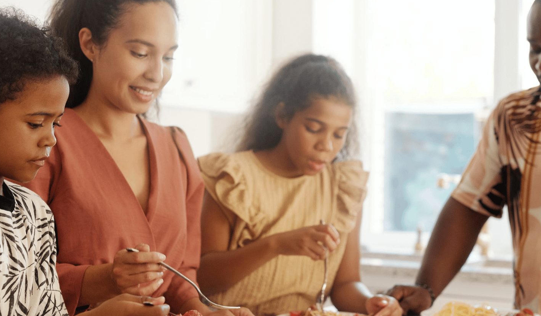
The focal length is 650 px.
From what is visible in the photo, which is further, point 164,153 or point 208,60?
point 208,60

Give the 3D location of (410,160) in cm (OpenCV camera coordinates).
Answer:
(73, 1, 341)

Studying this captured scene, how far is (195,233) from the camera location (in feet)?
4.89

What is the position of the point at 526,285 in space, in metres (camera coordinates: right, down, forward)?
(0.68, 0.34, 1.72)

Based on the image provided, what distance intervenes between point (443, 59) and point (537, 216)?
1.75 m

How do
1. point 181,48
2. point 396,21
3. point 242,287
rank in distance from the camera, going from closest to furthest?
point 242,287
point 181,48
point 396,21

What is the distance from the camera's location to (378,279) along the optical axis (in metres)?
2.82

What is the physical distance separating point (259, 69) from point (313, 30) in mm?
308

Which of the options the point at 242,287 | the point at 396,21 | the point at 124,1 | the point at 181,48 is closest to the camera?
the point at 124,1

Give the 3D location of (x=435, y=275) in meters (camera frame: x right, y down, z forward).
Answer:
(0.46, 0.33, 1.81)

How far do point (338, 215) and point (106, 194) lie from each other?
75cm

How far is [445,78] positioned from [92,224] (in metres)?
2.48

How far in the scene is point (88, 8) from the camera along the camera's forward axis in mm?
1332

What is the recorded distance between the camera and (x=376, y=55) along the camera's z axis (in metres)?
3.48

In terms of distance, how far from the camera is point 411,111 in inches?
134

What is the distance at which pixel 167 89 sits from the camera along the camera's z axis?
89.4 inches

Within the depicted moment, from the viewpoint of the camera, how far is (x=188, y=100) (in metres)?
2.41

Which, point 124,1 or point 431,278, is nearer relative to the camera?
point 124,1

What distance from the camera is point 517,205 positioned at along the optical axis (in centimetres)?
175

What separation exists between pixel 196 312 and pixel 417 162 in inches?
99.1

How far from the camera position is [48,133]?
3.17 feet

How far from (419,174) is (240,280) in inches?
76.7

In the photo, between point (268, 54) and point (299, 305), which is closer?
point (299, 305)
